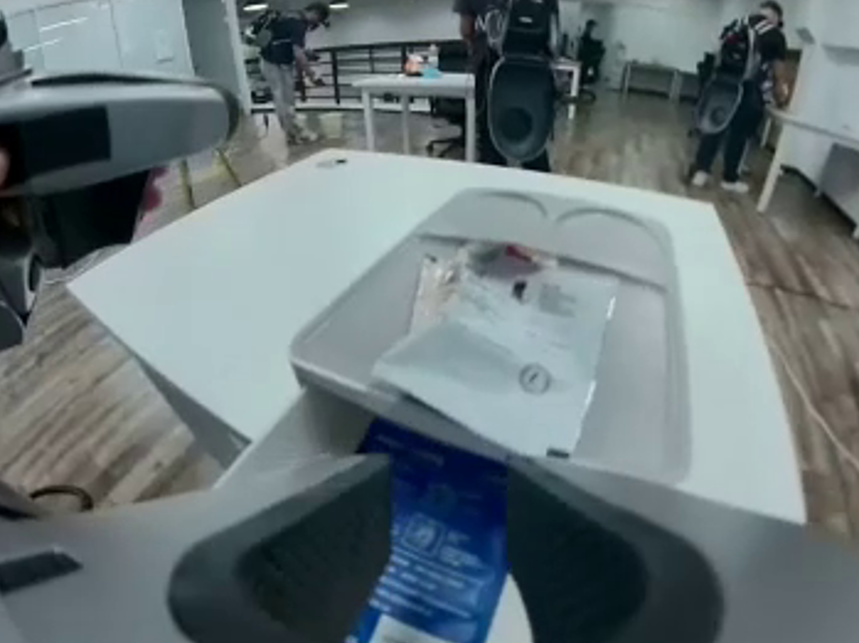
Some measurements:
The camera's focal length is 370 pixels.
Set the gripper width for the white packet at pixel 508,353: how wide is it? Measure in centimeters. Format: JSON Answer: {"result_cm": 8.7}
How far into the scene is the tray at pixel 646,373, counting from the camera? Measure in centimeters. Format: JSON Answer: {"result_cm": 16.8}
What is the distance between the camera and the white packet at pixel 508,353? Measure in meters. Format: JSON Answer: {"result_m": 0.166}
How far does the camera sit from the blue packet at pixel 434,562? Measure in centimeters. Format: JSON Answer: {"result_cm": 15.1}
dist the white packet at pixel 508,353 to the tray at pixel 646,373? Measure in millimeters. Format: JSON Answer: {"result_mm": 71}
